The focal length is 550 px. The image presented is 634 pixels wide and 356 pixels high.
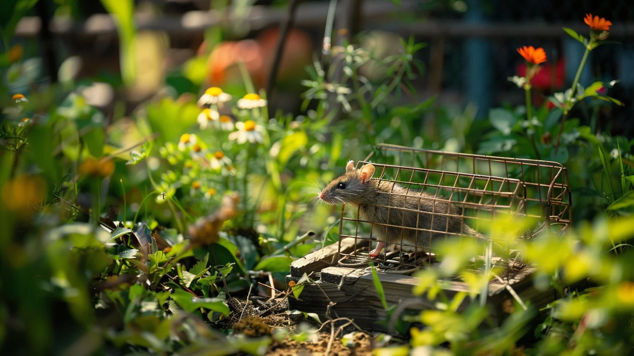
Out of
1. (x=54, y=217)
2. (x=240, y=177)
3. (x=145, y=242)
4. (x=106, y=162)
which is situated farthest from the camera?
(x=240, y=177)

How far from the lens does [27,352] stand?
1.53 metres

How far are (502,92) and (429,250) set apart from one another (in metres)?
3.56

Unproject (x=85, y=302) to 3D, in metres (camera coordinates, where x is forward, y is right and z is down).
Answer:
(1.62, -0.68, 0.36)

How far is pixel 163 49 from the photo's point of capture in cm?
860

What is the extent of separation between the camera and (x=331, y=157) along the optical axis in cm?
353

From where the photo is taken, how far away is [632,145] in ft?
10.7

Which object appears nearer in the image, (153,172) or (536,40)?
(153,172)

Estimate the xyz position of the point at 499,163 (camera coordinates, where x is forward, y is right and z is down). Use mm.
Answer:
(3574, 1185, -95)

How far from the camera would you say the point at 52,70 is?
4.75 meters

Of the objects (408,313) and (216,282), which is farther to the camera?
(216,282)

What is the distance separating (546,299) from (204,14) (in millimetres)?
5520

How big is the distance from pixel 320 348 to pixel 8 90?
2380mm

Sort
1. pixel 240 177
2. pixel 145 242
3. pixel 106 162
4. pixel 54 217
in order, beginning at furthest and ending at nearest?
pixel 240 177 → pixel 106 162 → pixel 145 242 → pixel 54 217

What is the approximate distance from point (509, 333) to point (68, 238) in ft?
4.46

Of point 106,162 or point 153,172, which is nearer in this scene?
point 106,162

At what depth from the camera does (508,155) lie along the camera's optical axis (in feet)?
10.5

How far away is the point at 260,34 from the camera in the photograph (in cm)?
793

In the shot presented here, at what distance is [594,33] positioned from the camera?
2562 mm

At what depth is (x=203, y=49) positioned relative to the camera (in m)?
6.56

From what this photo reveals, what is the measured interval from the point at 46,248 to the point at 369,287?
1.16 meters

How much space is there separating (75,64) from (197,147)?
11.4 feet

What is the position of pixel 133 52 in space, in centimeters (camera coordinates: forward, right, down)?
(447, -149, -102)
